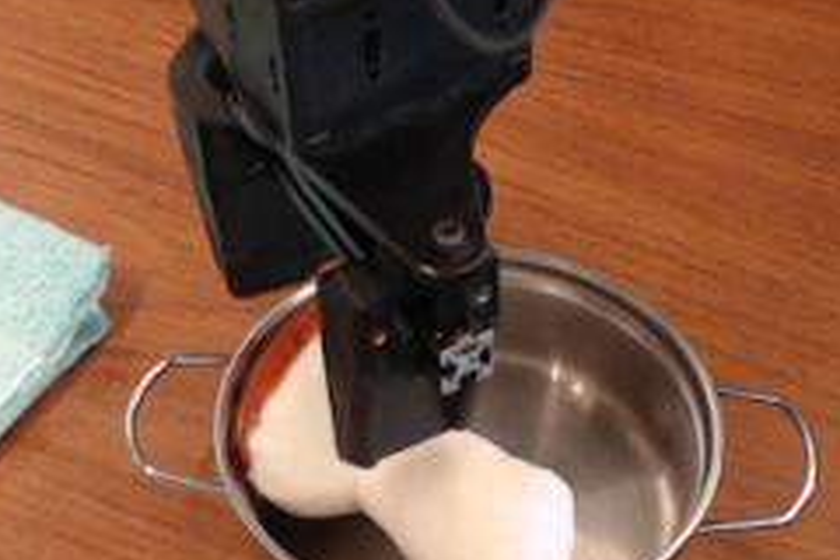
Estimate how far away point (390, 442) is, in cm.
38.8
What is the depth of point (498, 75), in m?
0.365
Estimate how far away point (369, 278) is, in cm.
35.2
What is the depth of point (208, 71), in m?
0.394
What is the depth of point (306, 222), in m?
0.421
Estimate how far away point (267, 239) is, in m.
0.418
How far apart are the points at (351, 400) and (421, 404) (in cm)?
1.9
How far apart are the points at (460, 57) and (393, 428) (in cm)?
7.1
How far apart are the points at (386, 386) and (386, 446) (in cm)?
2.0
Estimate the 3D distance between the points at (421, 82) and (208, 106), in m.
0.052
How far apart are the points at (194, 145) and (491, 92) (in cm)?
6.8
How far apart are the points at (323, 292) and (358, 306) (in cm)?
1.3
